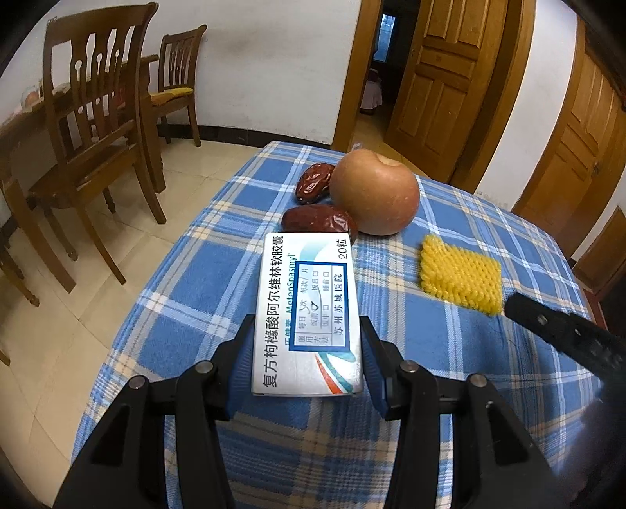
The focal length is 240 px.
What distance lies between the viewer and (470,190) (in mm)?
1260

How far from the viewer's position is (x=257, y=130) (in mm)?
1428

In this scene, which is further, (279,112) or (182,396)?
(279,112)

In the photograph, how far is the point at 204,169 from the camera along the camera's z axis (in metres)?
1.288

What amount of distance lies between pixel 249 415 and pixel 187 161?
1.628 metres

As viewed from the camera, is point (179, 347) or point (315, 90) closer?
point (179, 347)

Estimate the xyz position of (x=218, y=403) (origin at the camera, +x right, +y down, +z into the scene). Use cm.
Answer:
(-2.9, 4.6, 6.2)

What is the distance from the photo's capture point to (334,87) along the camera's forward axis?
3.630ft

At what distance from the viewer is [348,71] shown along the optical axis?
3.305ft

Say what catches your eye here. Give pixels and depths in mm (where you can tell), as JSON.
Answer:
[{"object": "blue checked tablecloth", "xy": [196, 282], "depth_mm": 144}, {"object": "apple", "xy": [374, 192], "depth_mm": 159}, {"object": "net", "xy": [462, 274]}, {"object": "white medicine box", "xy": [307, 309], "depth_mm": 112}]

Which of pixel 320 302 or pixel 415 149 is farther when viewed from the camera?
pixel 415 149

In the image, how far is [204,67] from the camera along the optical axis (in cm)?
109.5

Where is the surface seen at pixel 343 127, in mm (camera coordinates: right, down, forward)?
(200, -790, 1278)

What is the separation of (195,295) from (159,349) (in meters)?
0.042

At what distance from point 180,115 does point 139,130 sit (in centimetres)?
107.9

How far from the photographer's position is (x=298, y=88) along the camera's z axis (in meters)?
1.157

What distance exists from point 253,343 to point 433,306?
0.417ft

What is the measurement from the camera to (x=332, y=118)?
1255mm
